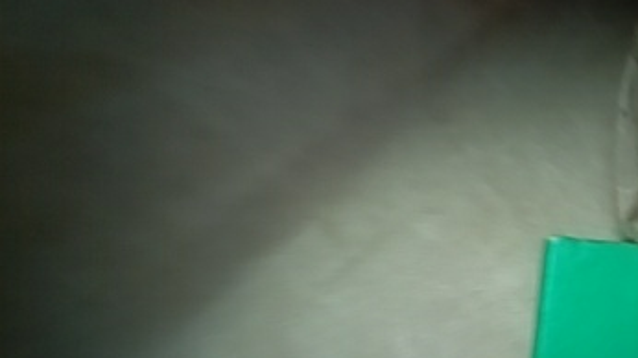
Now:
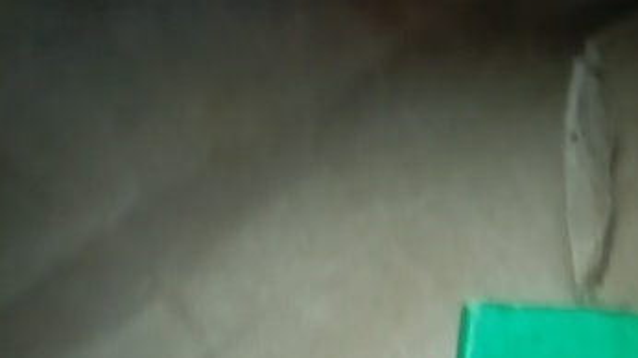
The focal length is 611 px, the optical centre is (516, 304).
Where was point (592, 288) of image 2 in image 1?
[632, 222]
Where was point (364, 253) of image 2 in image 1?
[461, 187]
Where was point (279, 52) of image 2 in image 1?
[392, 25]
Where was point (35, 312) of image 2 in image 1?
[225, 230]
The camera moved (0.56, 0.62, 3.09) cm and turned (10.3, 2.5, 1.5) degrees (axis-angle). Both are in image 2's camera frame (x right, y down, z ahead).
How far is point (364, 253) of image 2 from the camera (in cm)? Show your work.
Same point in image 1: (461, 187)
Lens distortion: small
Without the rotation = (461, 187) rotated by (-10.3, -2.5, -1.5) degrees = (434, 300)
Disparity in x = 434 - 364 = 70 px
Pixels from centre = 434 - 516 = -82 px
Depth = (focal length · move right - pixels from centre · move ahead) / disparity = (611 · 0.56 - (-82) · 3.09) / 70 = (342.16 - (-253.38)) / 70 = 595.54 / 70 = 8.5 cm
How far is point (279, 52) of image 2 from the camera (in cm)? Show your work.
Same point in image 1: (392, 25)
Lens distortion: small
Without the rotation = (392, 25) rotated by (-10.3, -2.5, -1.5) degrees = (367, 150)
Disparity in y = 150 - 52 = 98 px
Pixels from centre = 150 - 304 = -154 px
Depth = (focal length · move down - pixels from centre · move ahead) / disparity = (611 · 0.62 - (-154) · 3.09) / 98 = (378.82 - (-475.86)) / 98 = 854.68 / 98 = 8.7 cm
